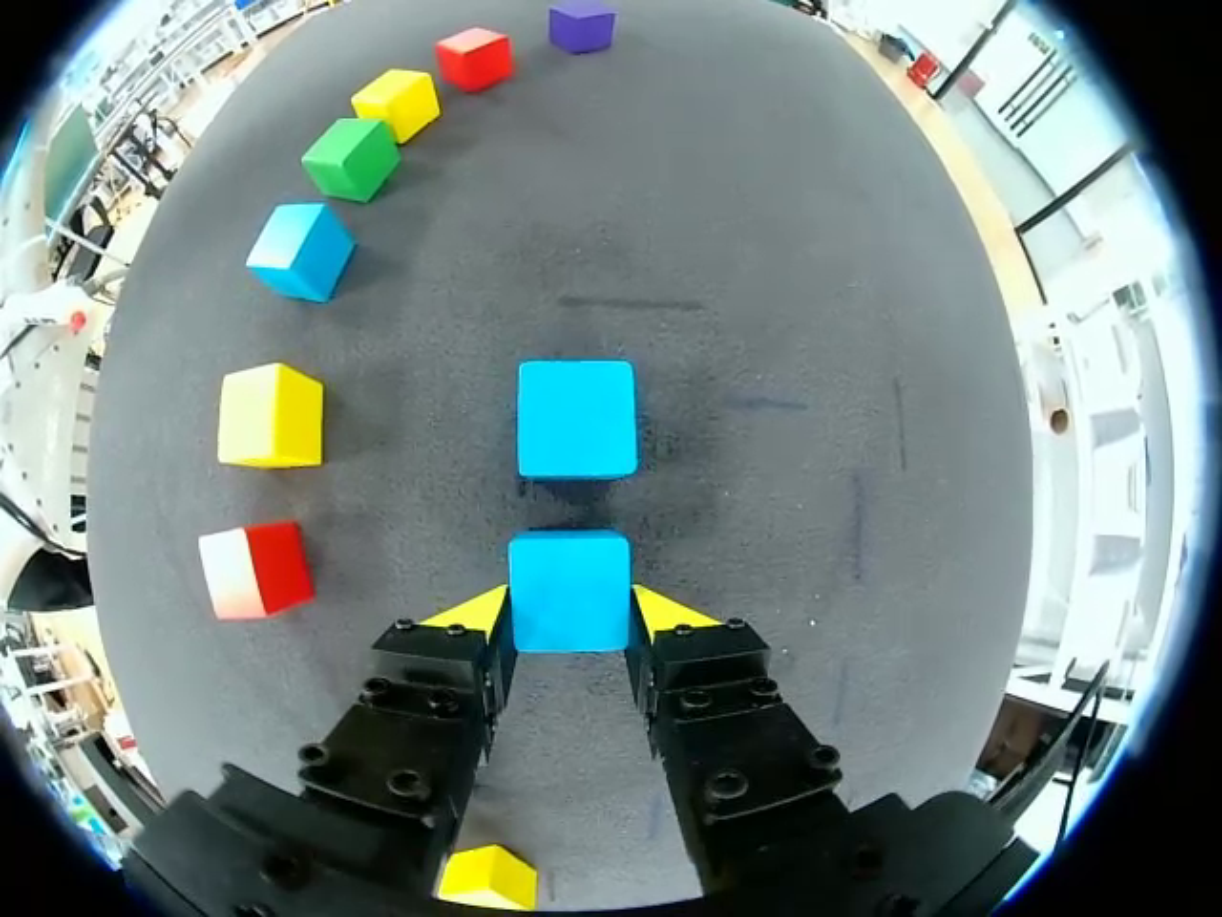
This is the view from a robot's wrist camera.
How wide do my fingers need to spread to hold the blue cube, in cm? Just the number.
2.8
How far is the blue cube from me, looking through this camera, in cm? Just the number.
9.0
